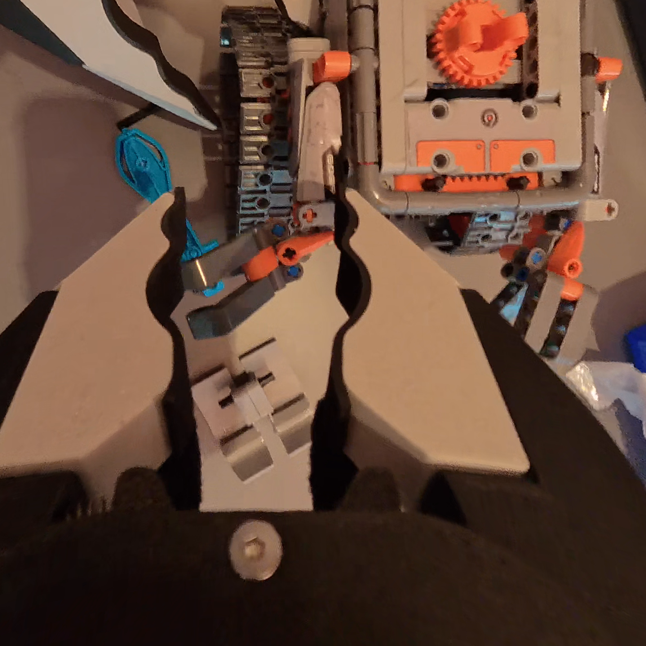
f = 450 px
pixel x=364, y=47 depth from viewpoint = 133 millimetres
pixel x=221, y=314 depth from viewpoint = 149 millimetres
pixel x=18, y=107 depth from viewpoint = 198 millimetres
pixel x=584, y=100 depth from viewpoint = 160 millimetres
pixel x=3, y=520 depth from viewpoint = 56 millimetres
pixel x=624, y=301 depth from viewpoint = 322 millimetres
